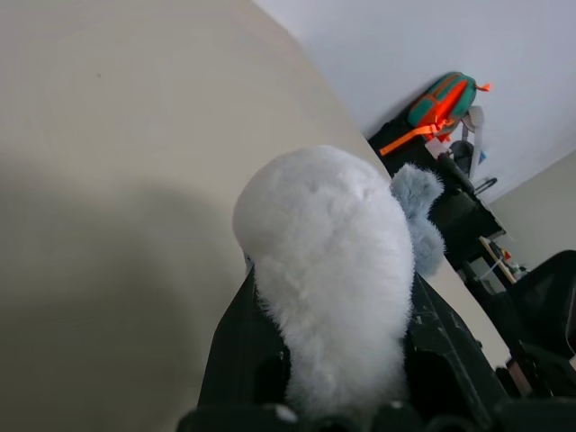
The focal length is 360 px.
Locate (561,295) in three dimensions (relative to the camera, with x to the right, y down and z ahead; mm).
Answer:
(819, 235, 1057)

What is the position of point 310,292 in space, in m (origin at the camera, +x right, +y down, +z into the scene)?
(0.004, 0.013, 0.062)

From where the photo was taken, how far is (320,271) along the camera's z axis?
6.3 cm

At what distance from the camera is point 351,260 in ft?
0.204

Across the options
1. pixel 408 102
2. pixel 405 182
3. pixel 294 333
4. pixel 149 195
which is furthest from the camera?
pixel 408 102

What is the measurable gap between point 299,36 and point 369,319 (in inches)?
34.22

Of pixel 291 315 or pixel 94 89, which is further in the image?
pixel 94 89

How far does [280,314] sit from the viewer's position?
6.3cm

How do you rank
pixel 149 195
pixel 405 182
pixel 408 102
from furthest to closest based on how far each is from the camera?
pixel 408 102
pixel 149 195
pixel 405 182

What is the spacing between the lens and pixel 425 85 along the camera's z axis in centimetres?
111.1

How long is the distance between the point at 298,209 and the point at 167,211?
108 millimetres

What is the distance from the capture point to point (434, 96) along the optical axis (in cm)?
108.3

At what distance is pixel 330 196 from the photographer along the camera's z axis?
68mm

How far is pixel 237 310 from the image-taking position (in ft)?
0.219

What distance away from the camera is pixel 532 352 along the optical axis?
18.7cm

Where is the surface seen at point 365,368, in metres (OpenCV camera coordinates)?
(0.013, 0.025, 0.058)

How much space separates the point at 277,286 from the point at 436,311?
0.098 ft

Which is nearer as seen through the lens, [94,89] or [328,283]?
[328,283]

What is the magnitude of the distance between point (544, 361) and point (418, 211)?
6.18 inches

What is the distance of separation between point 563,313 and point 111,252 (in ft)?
4.224

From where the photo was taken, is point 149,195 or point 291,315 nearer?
point 291,315

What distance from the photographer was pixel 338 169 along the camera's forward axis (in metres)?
0.073
